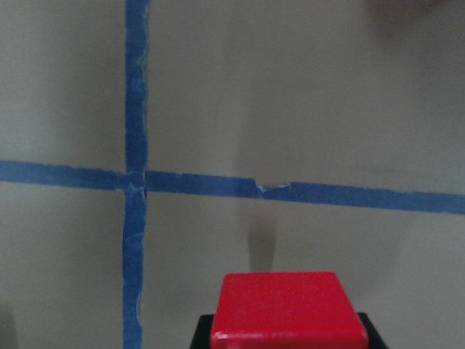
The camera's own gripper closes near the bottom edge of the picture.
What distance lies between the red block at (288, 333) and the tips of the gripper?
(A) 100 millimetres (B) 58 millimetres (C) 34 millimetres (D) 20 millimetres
C
